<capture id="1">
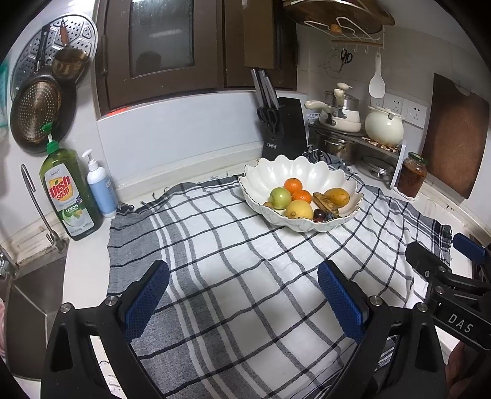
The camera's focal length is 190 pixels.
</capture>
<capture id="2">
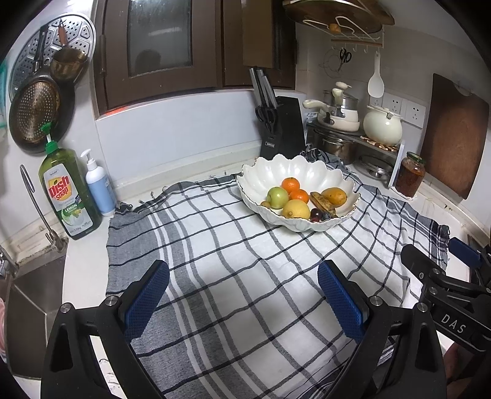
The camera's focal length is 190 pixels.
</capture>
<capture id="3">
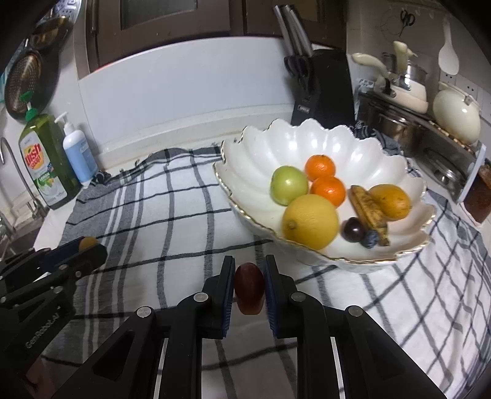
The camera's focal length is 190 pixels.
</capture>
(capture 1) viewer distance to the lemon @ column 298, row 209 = 33.4 centimetres
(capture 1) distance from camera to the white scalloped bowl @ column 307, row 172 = 51.0 centimetres
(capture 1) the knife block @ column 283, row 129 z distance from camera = 54.4 centimetres
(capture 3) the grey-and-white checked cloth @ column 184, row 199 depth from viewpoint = 26.9 centimetres
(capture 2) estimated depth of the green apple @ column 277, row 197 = 40.0 centimetres
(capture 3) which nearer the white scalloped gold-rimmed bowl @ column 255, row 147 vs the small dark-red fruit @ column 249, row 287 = the small dark-red fruit
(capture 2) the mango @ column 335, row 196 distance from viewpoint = 39.5 centimetres
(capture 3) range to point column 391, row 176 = 23.5 centimetres
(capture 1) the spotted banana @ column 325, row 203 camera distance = 39.8 centimetres
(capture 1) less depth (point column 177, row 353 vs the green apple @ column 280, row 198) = point column 177, row 353
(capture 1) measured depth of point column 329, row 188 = 47.5 centimetres
